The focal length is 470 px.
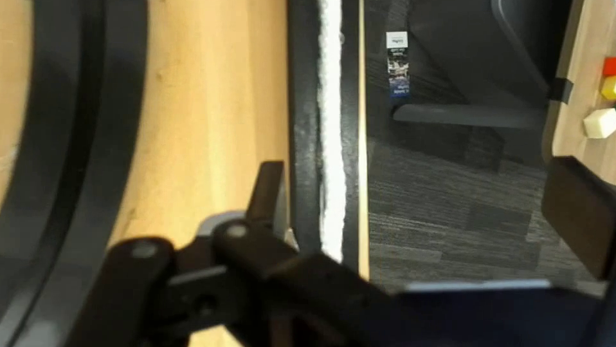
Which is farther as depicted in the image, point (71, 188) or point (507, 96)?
point (507, 96)

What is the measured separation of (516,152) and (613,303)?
183.4cm

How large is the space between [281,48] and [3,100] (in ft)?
0.72

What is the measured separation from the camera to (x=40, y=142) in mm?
304

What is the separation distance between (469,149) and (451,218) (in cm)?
25.4

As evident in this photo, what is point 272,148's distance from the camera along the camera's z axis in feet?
1.47

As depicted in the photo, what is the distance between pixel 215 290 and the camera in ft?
0.36

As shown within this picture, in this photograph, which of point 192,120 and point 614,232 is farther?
point 192,120

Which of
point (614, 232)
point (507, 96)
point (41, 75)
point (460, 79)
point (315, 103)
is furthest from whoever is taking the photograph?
point (460, 79)

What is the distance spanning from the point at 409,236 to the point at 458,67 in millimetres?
576

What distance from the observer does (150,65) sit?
38.7cm

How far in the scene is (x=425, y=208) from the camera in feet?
5.17

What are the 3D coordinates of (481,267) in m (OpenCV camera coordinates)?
(0.663, 0.359, 1.750)

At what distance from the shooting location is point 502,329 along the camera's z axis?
0.08m

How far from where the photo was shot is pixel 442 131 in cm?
156.4

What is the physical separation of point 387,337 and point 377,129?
139.6 cm

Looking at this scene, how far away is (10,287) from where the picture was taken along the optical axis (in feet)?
1.01

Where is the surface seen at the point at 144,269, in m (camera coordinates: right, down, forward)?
(-0.034, 0.020, 0.104)

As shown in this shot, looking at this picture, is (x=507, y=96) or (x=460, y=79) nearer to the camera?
(x=507, y=96)

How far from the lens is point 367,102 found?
1.42 meters

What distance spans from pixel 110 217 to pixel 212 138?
0.12 meters

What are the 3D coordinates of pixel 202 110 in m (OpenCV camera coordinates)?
(-0.090, -0.055, 0.413)

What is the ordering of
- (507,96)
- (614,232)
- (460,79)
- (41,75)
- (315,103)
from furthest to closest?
(460,79)
(507,96)
(315,103)
(41,75)
(614,232)
